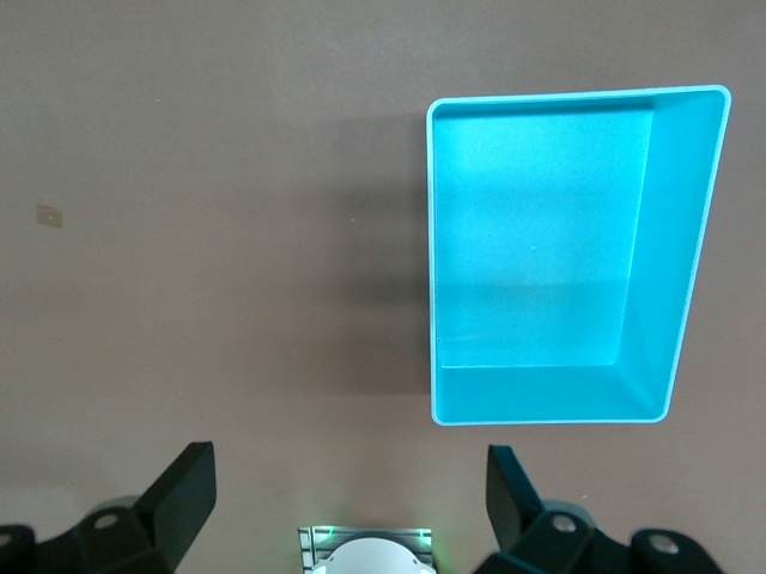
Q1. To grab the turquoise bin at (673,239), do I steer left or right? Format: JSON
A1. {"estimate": "right"}

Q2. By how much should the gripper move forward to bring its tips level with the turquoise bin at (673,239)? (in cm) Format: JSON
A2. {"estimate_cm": 28.4}

